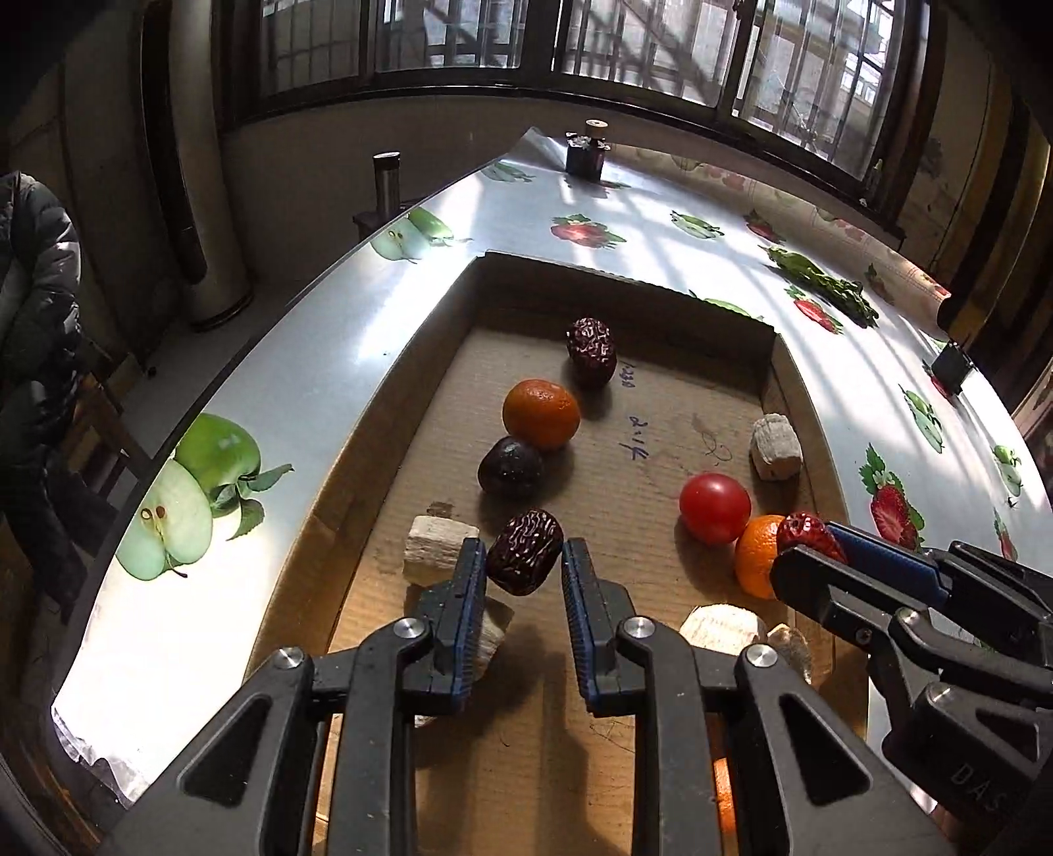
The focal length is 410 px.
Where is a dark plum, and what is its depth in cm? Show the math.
Location: (511, 466)
Endpoints: (484, 458), (540, 485)
Apparent span = sqrt((540 - 484)**2 + (485 - 458)**2) = 62 px
Physical span ~ 2.5 cm
Distance = focal length * physical span / apparent span = 410 * 2.5 / 62 = 16.5 cm
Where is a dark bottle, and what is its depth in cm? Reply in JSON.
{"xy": [584, 153], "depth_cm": 48.1}
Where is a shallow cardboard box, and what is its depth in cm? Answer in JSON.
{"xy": [422, 349], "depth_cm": 18.4}
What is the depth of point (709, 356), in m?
0.25
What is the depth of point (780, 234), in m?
0.50
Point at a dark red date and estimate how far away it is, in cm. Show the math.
Location: (525, 552)
Endpoints: (501, 588), (551, 514)
Apparent span = sqrt((551 - 501)**2 + (588 - 514)**2) = 89 px
Physical span ~ 2.7 cm
Distance = focal length * physical span / apparent span = 410 * 2.7 / 89 = 12.4 cm
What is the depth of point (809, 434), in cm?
17.7
